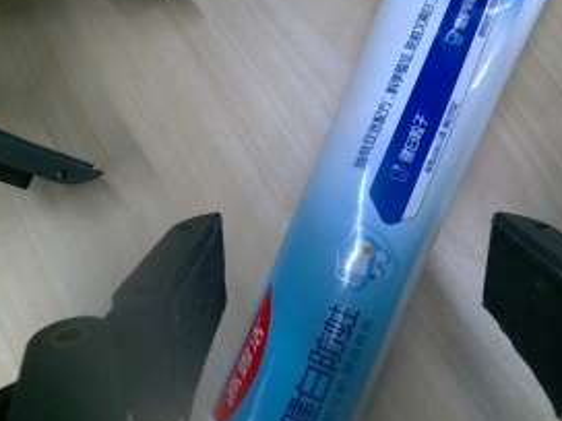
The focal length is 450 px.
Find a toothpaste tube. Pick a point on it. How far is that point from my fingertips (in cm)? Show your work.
Where the fingertips would meet: pixel (350, 250), depth ≈ 11.2 cm
Toothpaste tube: pixel (457, 15), depth ≈ 13.6 cm
Ahead = object depth - fingertip depth = 13.6 - 11.2 = 2.4 cm
Right of the fingertips ≈ 3.5 cm
Down from the fingertips ≈ -7.0 cm
Total distance = sqrt(ahead^2 + right^2 + down^2) = sqrt(2.4^2 + 3.5^2 + (-7.0)^2) = 8.2 cm
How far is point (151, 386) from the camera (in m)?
0.07
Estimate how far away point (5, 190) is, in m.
0.16
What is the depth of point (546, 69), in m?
0.15
